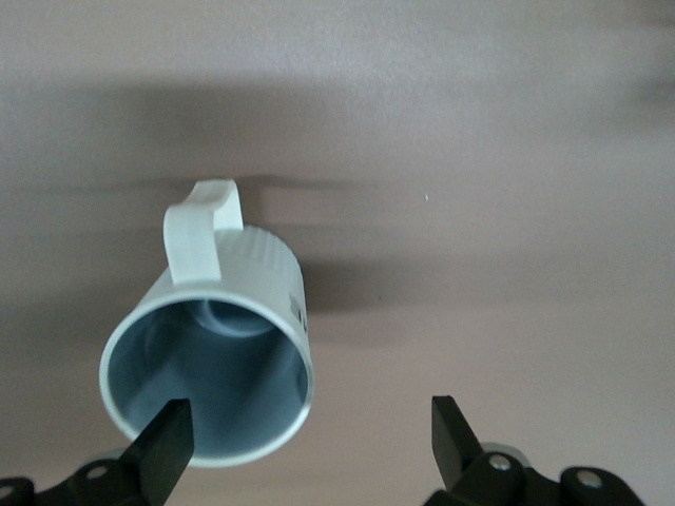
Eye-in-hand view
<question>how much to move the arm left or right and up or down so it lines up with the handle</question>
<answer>0.042 m left; 0.077 m up</answer>
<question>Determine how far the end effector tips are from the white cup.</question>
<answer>0.113 m</answer>
